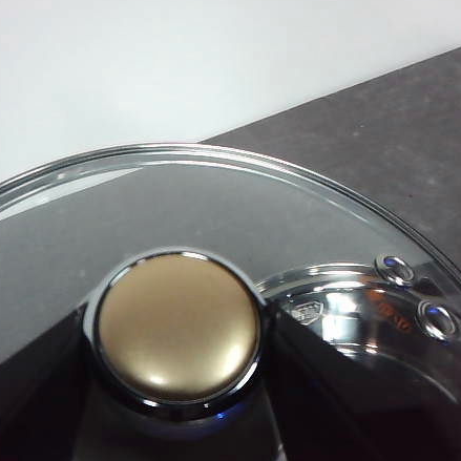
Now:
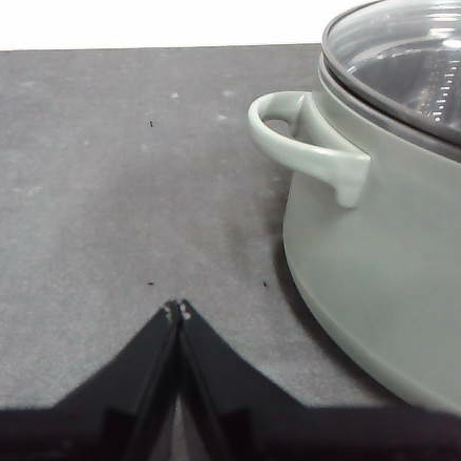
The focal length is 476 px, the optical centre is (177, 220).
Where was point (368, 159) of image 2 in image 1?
out of view
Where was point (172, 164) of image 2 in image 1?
hidden
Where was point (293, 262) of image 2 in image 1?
out of view
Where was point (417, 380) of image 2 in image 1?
out of view
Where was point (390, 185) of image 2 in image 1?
out of view
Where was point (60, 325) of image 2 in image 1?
out of view
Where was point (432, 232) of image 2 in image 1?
out of view
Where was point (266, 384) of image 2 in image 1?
on the gripper
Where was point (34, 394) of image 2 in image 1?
out of view
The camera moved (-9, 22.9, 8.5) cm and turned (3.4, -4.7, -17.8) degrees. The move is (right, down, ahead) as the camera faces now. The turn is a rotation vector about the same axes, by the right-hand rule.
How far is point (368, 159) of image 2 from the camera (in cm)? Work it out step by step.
In image 1: out of view, so can't triangulate
Depth by eye ≈ 19.0 cm
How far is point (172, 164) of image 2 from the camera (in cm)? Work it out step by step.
In image 1: hidden, so can't triangulate
Depth by eye ≈ 43.4 cm
